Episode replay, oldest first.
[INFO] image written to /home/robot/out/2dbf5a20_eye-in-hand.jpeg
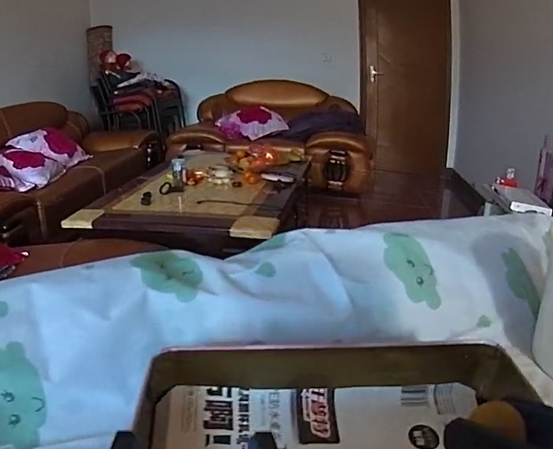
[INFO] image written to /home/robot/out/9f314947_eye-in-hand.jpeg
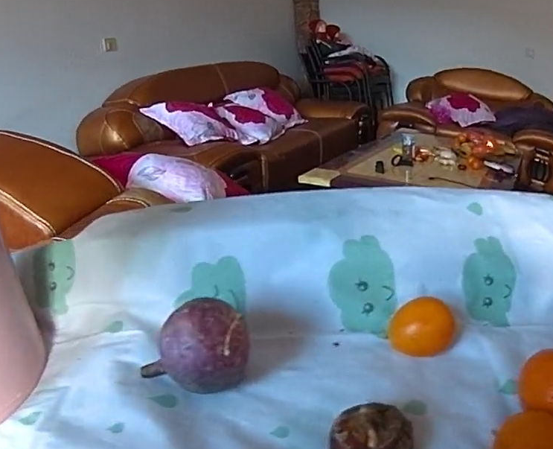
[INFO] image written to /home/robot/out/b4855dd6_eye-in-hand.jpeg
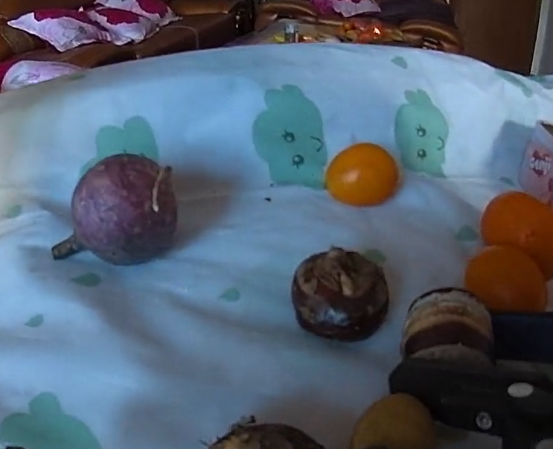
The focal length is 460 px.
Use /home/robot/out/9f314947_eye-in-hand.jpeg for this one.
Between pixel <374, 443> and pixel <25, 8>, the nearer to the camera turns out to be pixel <374, 443>.
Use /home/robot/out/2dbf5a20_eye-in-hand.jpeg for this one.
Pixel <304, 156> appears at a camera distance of 2.61 metres.
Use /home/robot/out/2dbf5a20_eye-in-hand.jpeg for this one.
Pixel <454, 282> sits 0.34 metres from the camera.
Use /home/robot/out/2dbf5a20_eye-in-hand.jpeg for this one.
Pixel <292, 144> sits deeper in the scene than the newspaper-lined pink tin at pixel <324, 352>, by 3.13 metres.
